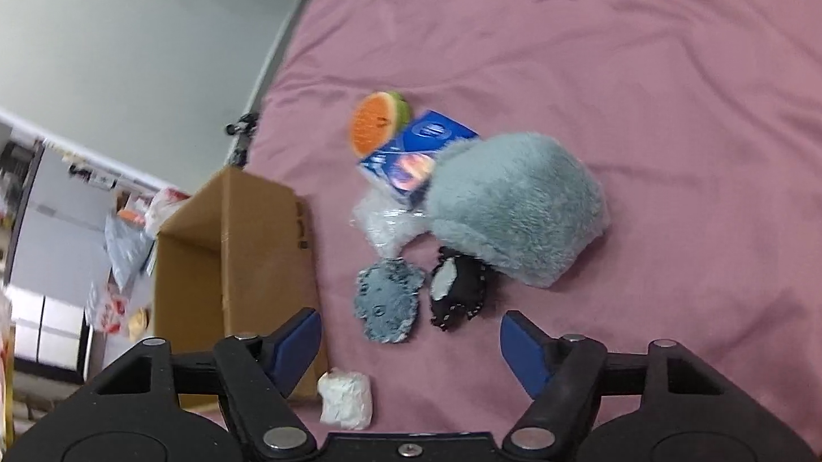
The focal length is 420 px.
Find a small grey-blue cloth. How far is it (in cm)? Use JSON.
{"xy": [387, 285], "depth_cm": 29.9}
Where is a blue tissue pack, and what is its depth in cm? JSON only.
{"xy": [403, 165], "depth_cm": 27.9}
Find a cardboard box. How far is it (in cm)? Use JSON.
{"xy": [236, 251], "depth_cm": 30.4}
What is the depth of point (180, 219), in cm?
39.3
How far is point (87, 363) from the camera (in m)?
2.227
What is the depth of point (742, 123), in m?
0.175
